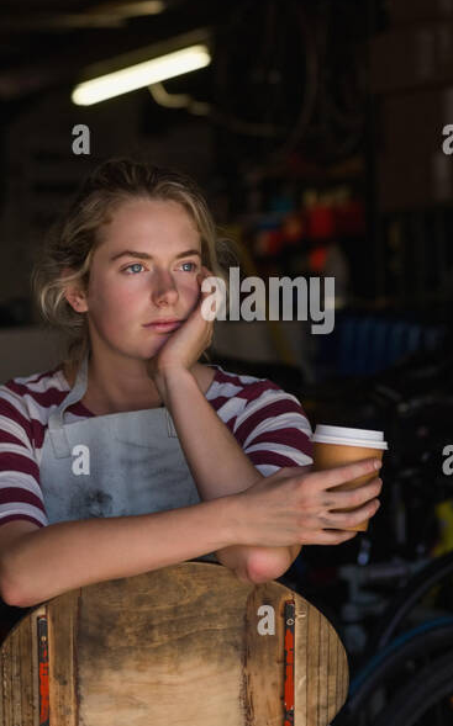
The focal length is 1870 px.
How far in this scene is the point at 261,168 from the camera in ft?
30.4

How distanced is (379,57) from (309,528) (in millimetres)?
4567

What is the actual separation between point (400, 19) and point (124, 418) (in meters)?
4.20

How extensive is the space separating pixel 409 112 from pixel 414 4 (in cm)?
37

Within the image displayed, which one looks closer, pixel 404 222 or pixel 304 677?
pixel 304 677

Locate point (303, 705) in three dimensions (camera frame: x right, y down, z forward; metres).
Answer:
(0.09, 0.42, 2.30)

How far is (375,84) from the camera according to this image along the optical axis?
6.59 meters

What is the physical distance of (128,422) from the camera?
256 cm

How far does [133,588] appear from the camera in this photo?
2.25 m

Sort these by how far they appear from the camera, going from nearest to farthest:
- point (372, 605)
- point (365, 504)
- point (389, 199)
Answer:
1. point (365, 504)
2. point (372, 605)
3. point (389, 199)

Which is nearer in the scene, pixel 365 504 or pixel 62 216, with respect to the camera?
pixel 365 504

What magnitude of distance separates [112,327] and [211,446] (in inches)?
10.1

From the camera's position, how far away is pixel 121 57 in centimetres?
913

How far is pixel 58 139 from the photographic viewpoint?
11.5 m

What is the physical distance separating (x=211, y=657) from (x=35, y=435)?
18.2 inches

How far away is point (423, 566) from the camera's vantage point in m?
4.04

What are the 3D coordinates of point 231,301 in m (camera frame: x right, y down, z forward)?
(0.01, -0.09, 2.86)

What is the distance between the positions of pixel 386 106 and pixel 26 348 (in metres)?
1.73

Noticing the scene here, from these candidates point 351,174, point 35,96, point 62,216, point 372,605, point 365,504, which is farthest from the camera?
point 35,96

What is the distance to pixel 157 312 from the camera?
251 centimetres

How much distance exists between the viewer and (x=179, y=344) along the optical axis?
2.42 m

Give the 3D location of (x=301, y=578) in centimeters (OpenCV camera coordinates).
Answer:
(15, 43, 373)

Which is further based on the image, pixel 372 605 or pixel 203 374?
pixel 372 605
